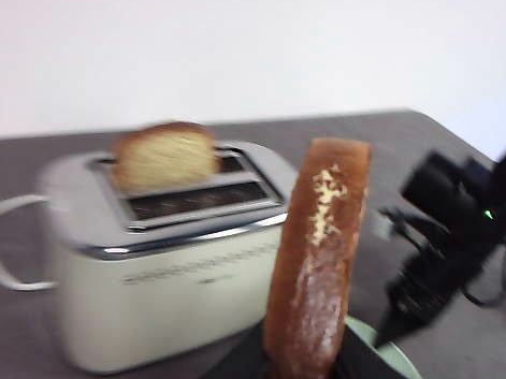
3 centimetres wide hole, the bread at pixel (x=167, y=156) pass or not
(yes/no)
No
